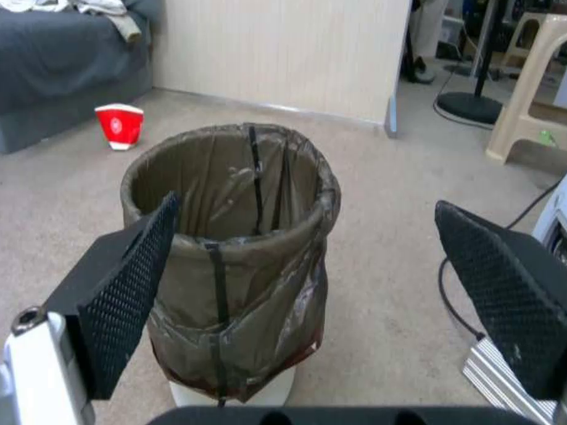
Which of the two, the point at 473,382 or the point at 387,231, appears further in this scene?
the point at 387,231

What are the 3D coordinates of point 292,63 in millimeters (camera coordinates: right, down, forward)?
(40, -501, 1346)

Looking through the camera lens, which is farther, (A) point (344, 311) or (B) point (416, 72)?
(B) point (416, 72)

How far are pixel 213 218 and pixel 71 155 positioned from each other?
700 mm

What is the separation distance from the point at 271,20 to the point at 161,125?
0.58 m

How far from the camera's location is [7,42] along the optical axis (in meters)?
0.82

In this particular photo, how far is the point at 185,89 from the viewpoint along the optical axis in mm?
1482

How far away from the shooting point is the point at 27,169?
2.680 feet

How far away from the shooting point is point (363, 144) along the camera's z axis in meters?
1.18

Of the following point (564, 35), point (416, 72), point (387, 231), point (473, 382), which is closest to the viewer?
point (473, 382)

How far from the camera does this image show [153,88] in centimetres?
149.3

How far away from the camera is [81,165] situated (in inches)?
34.26

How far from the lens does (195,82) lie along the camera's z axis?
146.2cm

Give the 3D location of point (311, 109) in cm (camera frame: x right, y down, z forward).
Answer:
(13.1, -36.1, 140.1)

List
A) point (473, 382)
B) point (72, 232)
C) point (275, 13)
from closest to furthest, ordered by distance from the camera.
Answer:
point (473, 382) → point (72, 232) → point (275, 13)

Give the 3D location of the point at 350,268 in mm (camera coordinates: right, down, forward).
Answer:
(144, 91, 646)

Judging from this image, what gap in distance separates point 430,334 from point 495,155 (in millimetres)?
955

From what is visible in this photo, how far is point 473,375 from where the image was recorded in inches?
18.09

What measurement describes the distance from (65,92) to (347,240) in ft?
3.30

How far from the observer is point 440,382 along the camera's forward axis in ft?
1.48

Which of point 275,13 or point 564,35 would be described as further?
point 275,13

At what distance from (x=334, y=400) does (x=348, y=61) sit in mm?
1137

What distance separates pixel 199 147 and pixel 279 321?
0.26 metres
